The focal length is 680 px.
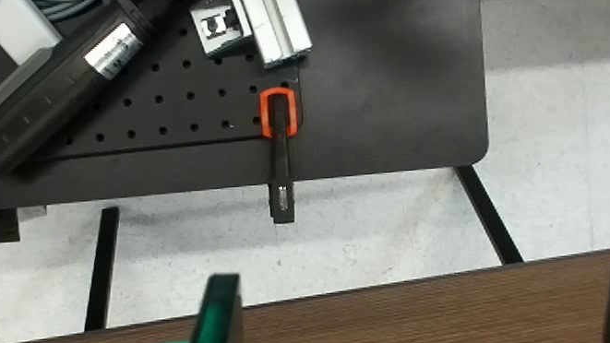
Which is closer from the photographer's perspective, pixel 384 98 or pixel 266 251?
pixel 384 98

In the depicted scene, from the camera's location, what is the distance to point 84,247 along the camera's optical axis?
127.3cm

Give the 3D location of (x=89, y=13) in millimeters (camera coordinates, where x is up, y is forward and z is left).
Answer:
(125, 554, 172)

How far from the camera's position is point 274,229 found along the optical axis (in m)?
1.269

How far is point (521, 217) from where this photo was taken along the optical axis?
127.8 cm

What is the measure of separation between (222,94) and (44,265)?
33.97 inches

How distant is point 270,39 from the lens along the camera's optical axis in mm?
538

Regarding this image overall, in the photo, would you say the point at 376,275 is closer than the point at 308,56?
No

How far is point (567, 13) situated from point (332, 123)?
2.830ft

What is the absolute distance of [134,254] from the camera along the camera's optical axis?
1265 mm

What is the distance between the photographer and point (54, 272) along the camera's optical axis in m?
1.274

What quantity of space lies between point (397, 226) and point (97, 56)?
849 millimetres

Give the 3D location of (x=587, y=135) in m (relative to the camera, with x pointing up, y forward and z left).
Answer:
(0.067, 1.272, -0.530)

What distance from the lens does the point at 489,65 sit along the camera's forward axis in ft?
4.137

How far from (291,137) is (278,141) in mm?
28

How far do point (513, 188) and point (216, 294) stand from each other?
3.956ft

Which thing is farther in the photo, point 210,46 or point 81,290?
point 81,290

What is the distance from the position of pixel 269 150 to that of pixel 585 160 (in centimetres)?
90.2

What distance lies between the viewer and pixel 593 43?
4.140ft

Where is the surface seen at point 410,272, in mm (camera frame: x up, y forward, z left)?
(-193, 1277, -201)

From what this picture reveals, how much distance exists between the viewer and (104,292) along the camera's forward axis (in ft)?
3.433
